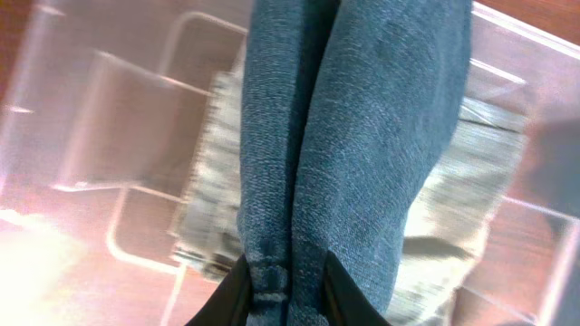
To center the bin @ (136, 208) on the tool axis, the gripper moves 6.0 inches left and 3.6 inches down.
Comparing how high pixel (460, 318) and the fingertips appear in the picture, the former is lower.
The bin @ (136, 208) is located 9.6 inches from the end effector's fingertips.
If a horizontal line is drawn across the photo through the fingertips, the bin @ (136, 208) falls above it.
